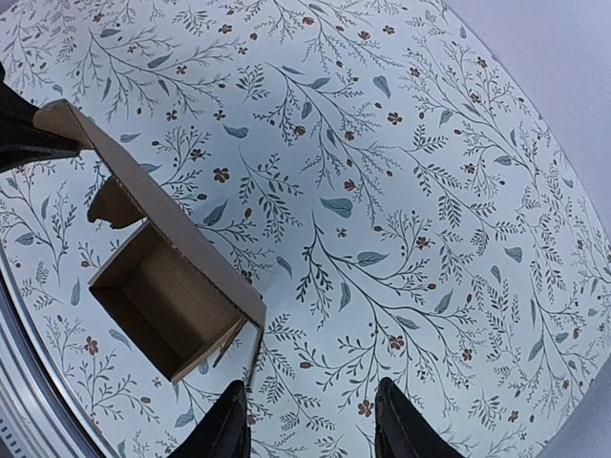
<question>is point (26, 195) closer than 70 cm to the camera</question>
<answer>Yes.</answer>
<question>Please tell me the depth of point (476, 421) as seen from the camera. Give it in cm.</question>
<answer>30.0 cm.</answer>
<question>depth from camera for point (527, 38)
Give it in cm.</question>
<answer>32.6 cm.</answer>
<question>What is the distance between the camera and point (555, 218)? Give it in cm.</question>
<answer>35.5 cm.</answer>
